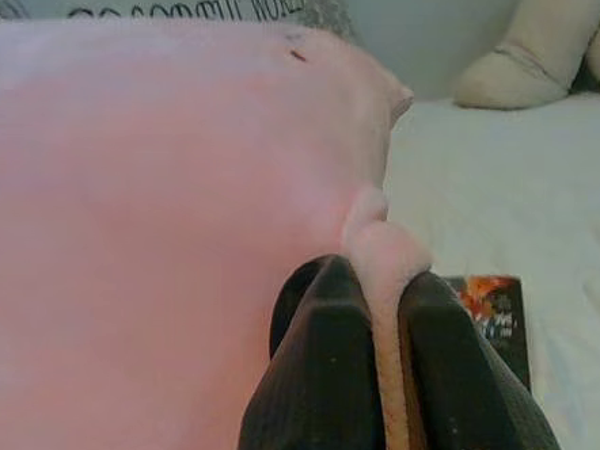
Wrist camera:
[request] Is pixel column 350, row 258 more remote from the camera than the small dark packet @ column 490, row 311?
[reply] Nope.
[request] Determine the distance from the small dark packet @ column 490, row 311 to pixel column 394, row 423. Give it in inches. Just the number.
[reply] 19.1
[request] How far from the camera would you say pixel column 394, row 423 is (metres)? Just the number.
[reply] 0.068
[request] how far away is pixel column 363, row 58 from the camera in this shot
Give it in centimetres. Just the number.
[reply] 22.9
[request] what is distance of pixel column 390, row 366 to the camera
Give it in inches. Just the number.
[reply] 2.9
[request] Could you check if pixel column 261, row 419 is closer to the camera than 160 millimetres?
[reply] Yep.
